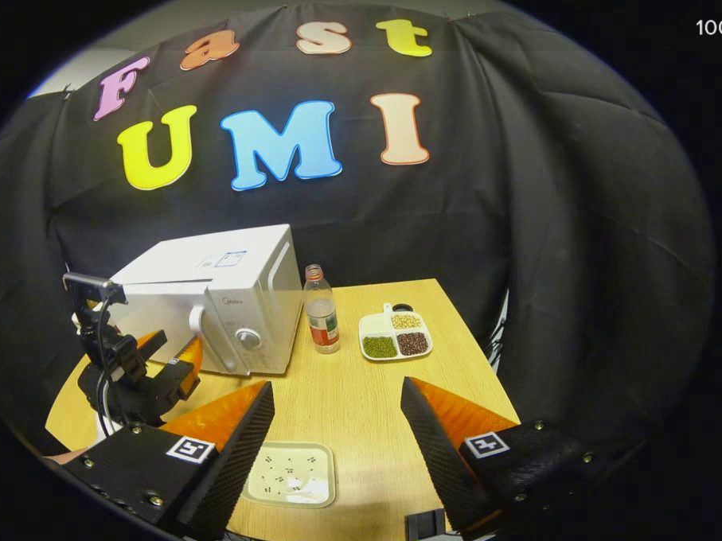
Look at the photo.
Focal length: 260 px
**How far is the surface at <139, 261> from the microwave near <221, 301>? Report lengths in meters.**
0.350 m

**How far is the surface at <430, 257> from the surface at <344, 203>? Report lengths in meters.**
0.358 m

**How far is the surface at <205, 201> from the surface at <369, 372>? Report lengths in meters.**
0.728 m

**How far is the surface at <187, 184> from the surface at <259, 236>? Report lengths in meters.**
0.405 m

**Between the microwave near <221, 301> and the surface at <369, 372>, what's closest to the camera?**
the microwave near <221, 301>

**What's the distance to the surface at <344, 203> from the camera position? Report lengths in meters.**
0.763 m

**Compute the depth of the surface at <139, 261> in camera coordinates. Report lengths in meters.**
0.446 m

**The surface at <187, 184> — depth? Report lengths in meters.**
0.633 m

